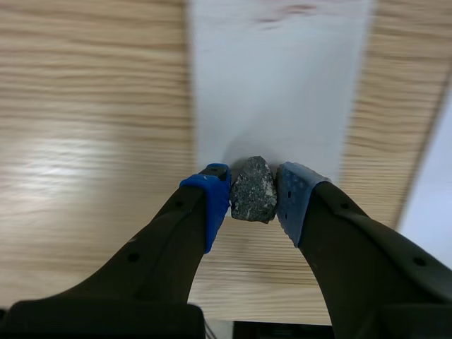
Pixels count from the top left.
A gripper closing on the grey speckled rock chip needs an opening of about 21 millimeters.
From the camera's viewpoint, the closer of the grey speckled rock chip and the white streak plate is the white streak plate.
End to end, the grey speckled rock chip spans about 32 millimeters.
